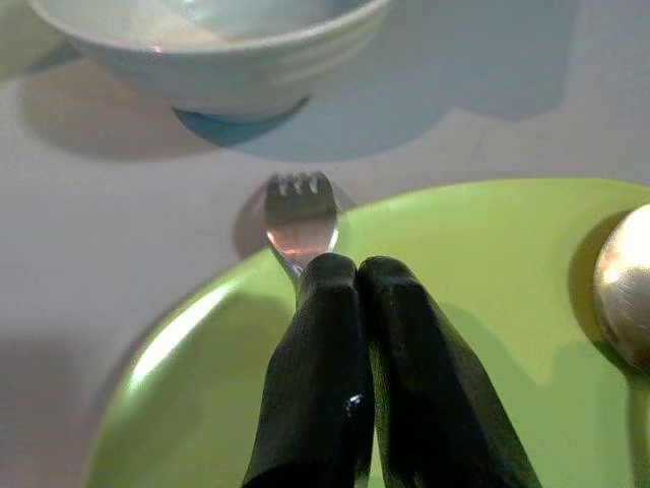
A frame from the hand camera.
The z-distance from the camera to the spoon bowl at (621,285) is 122 mm.
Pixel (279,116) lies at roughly 198 mm from the camera.
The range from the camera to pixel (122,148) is 190 mm.
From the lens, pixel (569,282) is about 131 mm away.
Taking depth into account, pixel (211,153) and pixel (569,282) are 151 mm apart.
